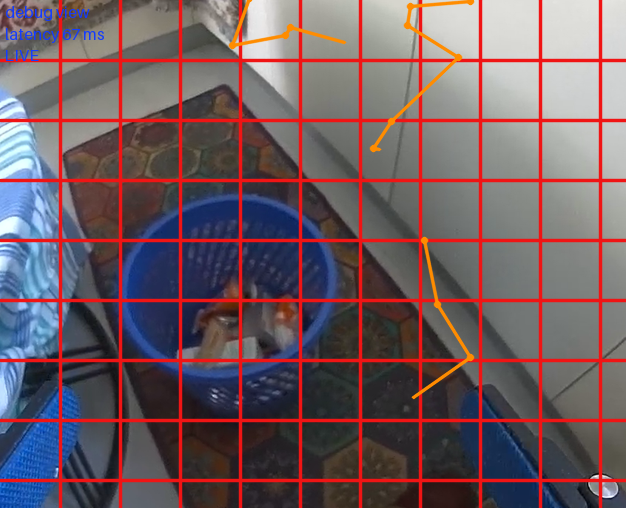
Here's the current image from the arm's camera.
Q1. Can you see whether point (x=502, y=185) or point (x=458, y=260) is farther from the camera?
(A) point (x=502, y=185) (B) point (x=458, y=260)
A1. (B)

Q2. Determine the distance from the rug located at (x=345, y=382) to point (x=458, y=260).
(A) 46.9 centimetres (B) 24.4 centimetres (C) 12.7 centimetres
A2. (B)

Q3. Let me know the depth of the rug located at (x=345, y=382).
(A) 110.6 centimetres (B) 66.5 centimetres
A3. (B)

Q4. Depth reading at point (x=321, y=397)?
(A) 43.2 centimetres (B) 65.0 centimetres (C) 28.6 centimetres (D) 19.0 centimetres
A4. (B)

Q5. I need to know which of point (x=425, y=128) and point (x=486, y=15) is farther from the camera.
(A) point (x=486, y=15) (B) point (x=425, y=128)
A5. (B)

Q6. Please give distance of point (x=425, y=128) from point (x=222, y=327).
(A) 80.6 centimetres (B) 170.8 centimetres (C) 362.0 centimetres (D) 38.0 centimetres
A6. (D)

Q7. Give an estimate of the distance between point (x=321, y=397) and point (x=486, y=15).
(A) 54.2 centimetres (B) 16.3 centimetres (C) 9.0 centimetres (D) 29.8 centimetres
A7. (A)

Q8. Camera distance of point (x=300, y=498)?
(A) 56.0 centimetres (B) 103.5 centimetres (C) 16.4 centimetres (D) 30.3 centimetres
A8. (A)

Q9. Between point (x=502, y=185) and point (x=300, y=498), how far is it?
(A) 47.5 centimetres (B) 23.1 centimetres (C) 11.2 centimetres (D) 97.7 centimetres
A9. (A)

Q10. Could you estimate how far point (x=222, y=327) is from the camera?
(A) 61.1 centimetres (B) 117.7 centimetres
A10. (A)

